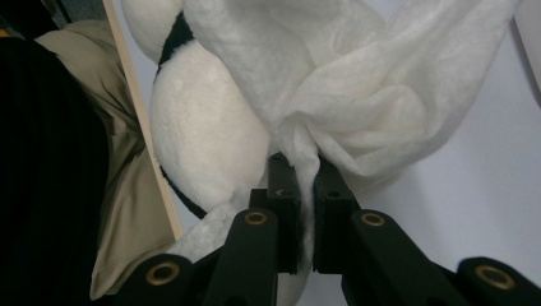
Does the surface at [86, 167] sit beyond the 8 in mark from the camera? yep
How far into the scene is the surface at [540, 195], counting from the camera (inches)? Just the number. 8.4
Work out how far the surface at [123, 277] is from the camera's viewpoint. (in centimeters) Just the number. 33.1
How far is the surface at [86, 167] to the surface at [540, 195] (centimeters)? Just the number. 43.0
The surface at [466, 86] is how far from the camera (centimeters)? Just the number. 8.9
